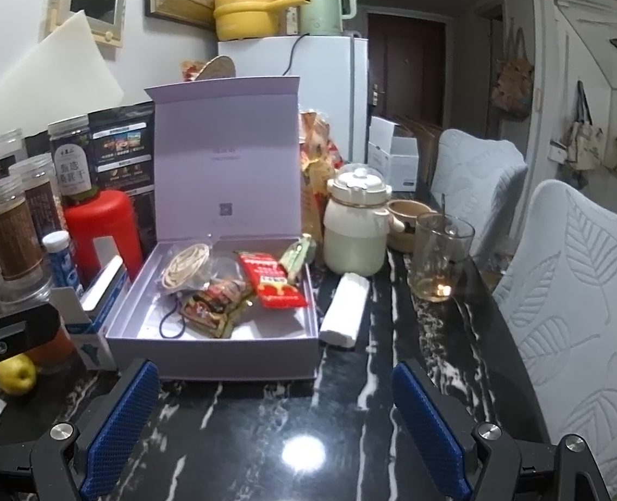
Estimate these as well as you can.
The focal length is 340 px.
What's the distance between the spot at (321, 151) and the open box at (212, 354)? Tell me briefly. approx 0.315m
Estimate the true distance between the black counter at (229, 468) and the white roll at (343, 310). Tell me briefly. Roughly 0.232m in a straight line.
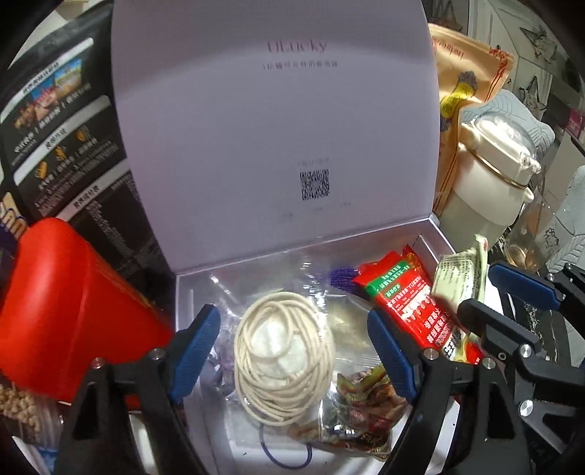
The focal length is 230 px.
What's the distance between the spot at (179, 170) and the pale green snack packet at (458, 272)? Tell me briefly. approx 0.203m
Estimate the true distance between the brown snack pack at (361, 406) and the open lilac box at (190, 303). Tell me briefly. Roughly 0.137m in a straight line.
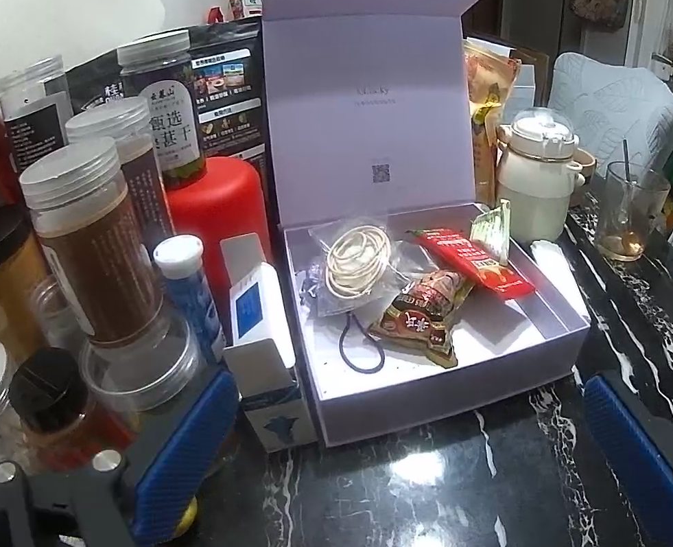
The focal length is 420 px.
What's the distance between the black marble table at (409, 524) and the spot at (439, 232)? Tell me briefly. approx 0.283m
Estimate the true distance between the spot at (188, 284) and the spot at (339, 369). Tell me briefly. Roughly 0.154m in a straight line.
